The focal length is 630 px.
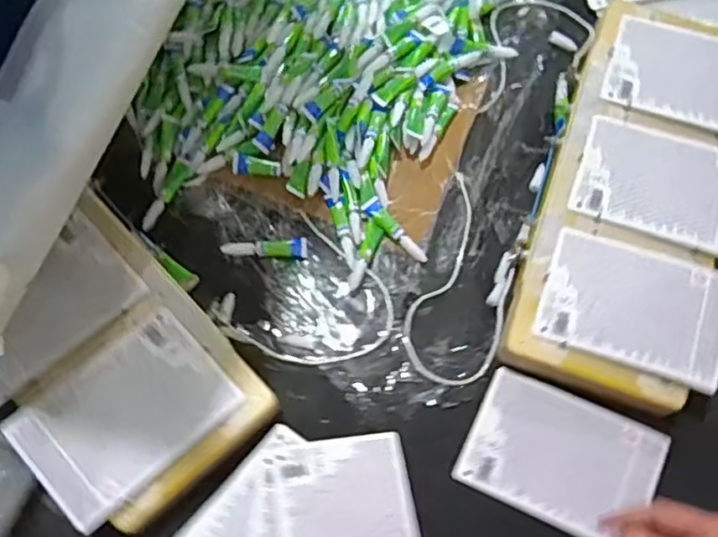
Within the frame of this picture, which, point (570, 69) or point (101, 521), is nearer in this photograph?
point (101, 521)

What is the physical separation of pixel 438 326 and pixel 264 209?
21.0 centimetres

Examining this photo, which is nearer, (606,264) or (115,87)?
(115,87)

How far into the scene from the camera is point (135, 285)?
1.887 feet

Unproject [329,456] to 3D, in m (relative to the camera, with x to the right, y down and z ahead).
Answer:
(-0.027, 0.170, 0.548)

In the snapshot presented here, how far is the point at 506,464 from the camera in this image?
55.7cm

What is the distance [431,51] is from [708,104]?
0.950 feet

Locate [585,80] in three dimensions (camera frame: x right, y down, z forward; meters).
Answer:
(0.236, -0.192, 0.695)

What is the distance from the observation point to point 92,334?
0.556 meters

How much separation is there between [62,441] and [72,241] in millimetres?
184

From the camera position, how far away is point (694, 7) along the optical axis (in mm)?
772

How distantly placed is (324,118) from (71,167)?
24.7 cm

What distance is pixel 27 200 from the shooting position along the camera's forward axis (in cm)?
47.9

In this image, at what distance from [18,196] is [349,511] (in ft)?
1.181

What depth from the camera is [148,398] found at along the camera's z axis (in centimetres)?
53.1

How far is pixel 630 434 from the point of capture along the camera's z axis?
0.569 metres

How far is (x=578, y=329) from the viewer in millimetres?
573

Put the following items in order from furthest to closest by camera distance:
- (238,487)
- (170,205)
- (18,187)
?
1. (170,205)
2. (238,487)
3. (18,187)

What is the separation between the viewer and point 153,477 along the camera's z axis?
0.508 metres

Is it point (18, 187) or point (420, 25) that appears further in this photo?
point (420, 25)

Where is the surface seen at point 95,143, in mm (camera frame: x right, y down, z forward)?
(-215, -98, 530)

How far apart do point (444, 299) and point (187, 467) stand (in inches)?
11.31

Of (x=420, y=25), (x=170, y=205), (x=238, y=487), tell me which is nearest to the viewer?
(x=238, y=487)
